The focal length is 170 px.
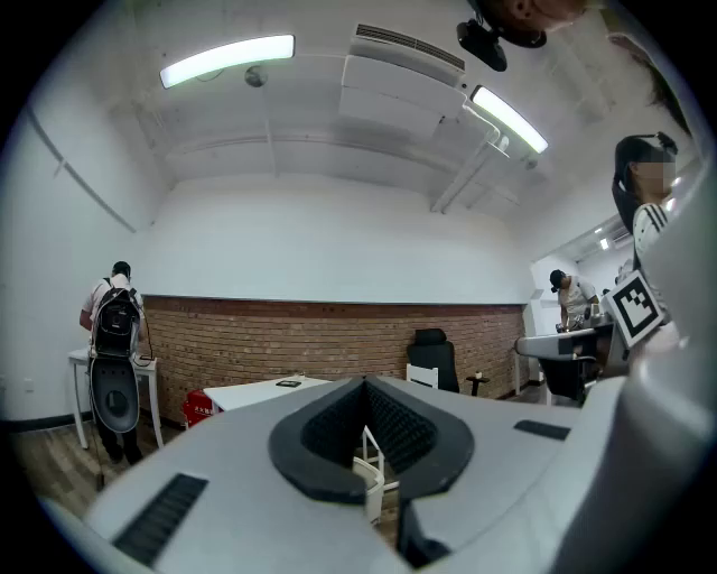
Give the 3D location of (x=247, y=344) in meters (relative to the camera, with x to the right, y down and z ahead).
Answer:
(-1.053, 0.505, 1.352)

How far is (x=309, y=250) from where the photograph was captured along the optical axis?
1.592 meters

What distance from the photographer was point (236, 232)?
4.861ft

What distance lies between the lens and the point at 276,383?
3.411ft

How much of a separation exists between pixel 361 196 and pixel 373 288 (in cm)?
118.0

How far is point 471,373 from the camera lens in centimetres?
172.5

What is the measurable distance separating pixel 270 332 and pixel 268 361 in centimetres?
26.8

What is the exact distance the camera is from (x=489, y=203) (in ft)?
7.463

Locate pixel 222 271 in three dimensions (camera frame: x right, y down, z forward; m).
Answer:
(-1.327, -0.176, 1.350)

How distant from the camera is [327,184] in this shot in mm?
1880

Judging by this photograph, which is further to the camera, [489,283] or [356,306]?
[489,283]

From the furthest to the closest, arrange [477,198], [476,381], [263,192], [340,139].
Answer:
[477,198] → [263,192] → [340,139] → [476,381]

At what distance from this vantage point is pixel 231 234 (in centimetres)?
146.1

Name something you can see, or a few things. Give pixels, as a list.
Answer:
- bin (368, 480)

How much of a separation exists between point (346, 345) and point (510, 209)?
3577 millimetres

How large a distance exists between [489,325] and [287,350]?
2.487 meters

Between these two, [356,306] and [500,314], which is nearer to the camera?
[356,306]

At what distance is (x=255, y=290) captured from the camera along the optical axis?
4.540ft
